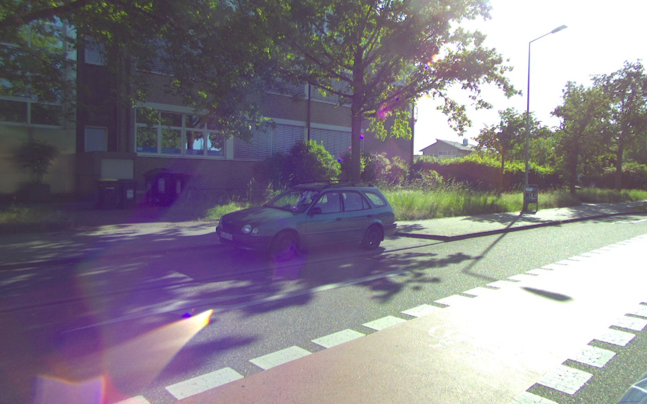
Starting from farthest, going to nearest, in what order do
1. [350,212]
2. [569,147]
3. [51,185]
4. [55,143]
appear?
[569,147] → [55,143] → [51,185] → [350,212]

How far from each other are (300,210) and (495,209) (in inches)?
527

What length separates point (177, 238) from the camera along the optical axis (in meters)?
8.99

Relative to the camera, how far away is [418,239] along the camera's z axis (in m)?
10.7

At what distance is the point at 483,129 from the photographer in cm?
2429

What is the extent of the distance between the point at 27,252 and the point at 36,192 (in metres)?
8.49

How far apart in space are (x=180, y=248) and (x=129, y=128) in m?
12.2

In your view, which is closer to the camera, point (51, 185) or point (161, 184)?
point (51, 185)

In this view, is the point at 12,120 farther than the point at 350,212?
Yes

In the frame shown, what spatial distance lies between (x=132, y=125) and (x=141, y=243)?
1179 centimetres

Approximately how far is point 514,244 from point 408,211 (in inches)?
210

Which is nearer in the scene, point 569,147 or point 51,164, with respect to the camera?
point 51,164

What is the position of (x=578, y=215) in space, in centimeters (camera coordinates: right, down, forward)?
(1070, 54, 1776)

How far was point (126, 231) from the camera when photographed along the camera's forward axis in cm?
955

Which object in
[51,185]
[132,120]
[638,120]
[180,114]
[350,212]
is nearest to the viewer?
[350,212]

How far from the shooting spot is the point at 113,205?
14.2 m

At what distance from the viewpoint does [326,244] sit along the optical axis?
8.86 meters

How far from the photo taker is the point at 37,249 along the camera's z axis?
24.1 feet

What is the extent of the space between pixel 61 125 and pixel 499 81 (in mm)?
18037

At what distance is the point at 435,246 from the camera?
1006 cm

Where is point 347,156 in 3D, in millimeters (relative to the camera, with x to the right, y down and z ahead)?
(1297, -2415, 22483)

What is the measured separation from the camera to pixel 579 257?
867 centimetres

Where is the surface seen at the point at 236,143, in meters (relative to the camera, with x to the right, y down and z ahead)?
(-4.68, -3.02, 22.02)
